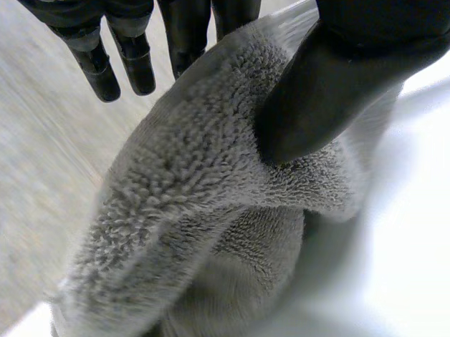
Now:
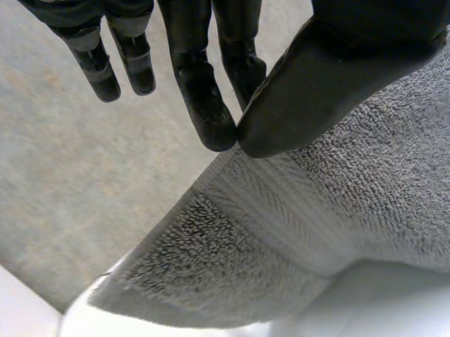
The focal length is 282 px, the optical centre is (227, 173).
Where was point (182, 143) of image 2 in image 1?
[53, 210]
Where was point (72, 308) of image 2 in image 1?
out of view
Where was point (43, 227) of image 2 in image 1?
out of view
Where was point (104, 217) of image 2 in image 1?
out of view
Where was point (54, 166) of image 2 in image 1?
out of view
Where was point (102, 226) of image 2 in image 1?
out of view
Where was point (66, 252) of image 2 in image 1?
out of view
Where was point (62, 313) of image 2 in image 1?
out of view
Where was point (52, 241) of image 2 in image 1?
out of view
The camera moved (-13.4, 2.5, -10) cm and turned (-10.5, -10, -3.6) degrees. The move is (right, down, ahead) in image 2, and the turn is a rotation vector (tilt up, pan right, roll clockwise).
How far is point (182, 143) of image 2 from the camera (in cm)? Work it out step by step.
In image 1: (53, 210)
Lens distortion: small
With the camera's turn undone = (53, 210) rotated by (10.5, 10, 3.6) degrees = (115, 149)
Disparity in x = 115 - 182 = -67 px
Pixels from centre = 115 - 227 = -112 px
Depth = (focal length * move right - pixels from centre * move ahead) / disparity = (282 * (-13.4) - (-112) * (-10)) / (-67) = (-3778.8 - 1120) / (-67) = -4898.8 / (-67) = 73.1 cm
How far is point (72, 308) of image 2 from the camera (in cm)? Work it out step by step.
In image 1: out of view, so can't triangulate
Estimated depth ~ 60.9 cm
